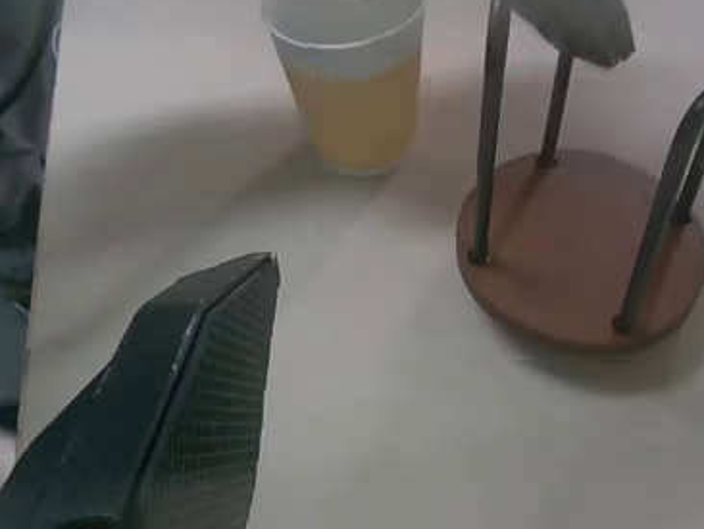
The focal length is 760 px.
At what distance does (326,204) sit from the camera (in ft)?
1.188

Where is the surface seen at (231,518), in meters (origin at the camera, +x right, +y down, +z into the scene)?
(-0.012, 0.027, 0.084)

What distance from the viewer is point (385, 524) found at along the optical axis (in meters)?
0.264

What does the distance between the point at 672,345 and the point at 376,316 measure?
11.9 cm

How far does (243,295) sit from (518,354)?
0.746 feet

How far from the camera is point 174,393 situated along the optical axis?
0.229 ft

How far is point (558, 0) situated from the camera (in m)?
0.244

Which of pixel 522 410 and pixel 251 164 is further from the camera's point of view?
pixel 251 164

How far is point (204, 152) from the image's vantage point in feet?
1.300

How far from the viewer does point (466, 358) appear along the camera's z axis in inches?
11.86

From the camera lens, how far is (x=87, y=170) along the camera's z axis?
400mm

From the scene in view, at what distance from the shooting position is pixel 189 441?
0.235 ft

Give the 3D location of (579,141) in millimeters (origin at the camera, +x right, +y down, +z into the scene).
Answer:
(111, -60, 361)

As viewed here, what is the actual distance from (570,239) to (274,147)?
15.9 cm

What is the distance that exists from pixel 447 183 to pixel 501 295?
0.070m

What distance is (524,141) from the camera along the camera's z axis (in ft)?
1.199

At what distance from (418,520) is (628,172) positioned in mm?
186

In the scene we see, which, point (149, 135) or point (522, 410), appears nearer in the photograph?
point (522, 410)

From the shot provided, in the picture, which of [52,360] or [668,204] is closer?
[668,204]

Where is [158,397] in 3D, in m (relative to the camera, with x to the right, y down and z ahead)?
(-0.017, 0.011, 0.069)

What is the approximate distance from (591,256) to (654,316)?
37 millimetres
